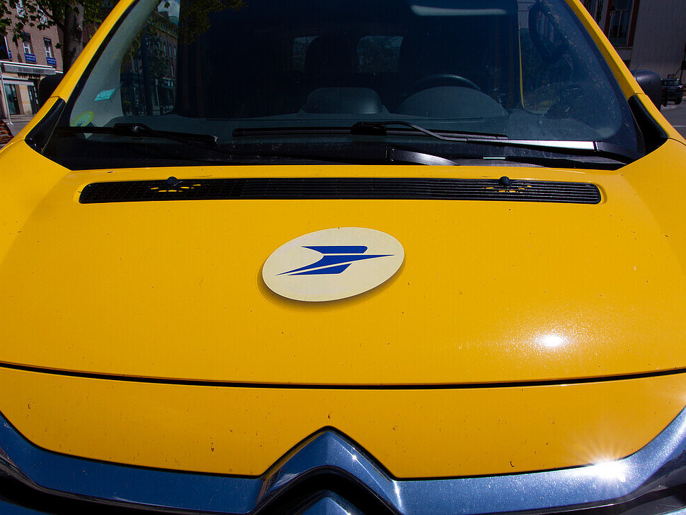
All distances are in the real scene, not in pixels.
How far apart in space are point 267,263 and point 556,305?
0.65m

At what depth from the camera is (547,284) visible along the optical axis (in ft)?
3.85

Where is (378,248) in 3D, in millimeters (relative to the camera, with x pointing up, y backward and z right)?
(22, -1249, 86)

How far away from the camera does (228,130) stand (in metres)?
1.95

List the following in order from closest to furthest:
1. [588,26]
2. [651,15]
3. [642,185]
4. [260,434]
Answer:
[260,434], [642,185], [588,26], [651,15]

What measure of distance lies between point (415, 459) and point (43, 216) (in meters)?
1.17

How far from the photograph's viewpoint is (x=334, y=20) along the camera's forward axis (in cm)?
226

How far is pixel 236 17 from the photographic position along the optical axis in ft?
7.45

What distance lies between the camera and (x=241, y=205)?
1412mm

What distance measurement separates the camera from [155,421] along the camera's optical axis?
3.47ft

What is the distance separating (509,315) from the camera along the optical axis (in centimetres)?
112

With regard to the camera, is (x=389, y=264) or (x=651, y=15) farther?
(x=651, y=15)

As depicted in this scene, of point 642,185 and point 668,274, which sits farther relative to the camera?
point 642,185

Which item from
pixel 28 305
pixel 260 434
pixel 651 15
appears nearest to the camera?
pixel 260 434

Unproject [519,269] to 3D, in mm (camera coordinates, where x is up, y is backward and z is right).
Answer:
(-27, -1199, 405)

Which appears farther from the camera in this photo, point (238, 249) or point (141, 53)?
point (141, 53)

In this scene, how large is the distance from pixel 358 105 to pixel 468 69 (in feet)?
1.71

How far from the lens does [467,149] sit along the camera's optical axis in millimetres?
1723

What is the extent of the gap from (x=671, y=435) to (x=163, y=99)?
219 centimetres

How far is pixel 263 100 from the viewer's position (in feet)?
7.07

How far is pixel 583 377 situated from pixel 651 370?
149mm

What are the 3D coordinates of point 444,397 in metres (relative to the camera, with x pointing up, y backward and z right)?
(-0.28, -1.04, 0.20)

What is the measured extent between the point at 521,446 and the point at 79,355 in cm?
93
